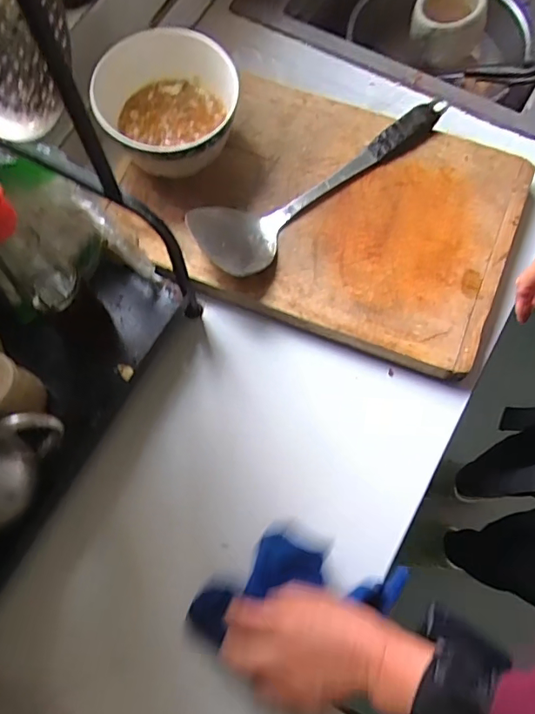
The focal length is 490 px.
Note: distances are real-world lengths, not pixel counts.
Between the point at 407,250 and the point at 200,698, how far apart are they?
0.519 metres

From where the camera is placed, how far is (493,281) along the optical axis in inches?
21.73

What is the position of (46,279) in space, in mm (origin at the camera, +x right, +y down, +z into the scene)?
(-192, -60, 438)

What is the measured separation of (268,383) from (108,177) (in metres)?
0.254

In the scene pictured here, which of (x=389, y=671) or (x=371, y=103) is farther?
(x=371, y=103)

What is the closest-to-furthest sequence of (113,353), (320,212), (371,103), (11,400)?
(11,400) → (113,353) → (320,212) → (371,103)

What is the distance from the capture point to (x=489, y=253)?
22.18 inches

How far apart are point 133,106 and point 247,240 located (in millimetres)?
209

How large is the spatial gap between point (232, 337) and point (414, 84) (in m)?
0.424

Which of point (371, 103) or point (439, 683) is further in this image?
point (371, 103)

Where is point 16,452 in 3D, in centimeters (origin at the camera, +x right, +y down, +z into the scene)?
(-23.1, 9.4, 44.3)

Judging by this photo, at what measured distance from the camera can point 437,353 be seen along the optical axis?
0.516 metres

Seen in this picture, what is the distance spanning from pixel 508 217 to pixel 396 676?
494mm

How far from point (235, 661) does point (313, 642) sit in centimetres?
7.0

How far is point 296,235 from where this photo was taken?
574 mm

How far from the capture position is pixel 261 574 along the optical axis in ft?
1.350

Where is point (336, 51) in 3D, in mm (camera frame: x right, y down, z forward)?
(90, -389, 711)

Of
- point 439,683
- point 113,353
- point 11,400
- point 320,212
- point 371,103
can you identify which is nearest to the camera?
point 439,683

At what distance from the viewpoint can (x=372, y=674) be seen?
33.1cm

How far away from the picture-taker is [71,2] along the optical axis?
0.575 meters

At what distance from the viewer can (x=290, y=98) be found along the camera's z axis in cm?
64.4

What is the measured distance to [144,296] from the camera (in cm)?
56.2
